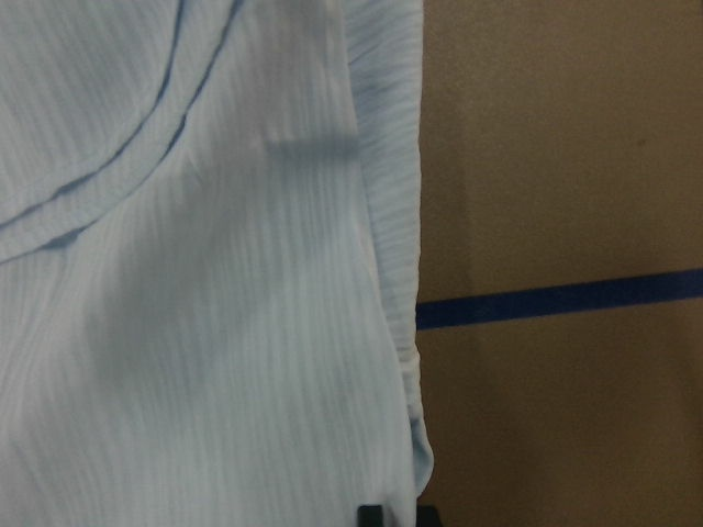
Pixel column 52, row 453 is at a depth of 0.175 m.
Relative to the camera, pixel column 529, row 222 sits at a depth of 0.182 m.
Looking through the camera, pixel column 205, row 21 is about 0.187 m away.
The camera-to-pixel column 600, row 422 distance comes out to 0.176 m.
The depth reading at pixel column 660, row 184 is 0.179 m.
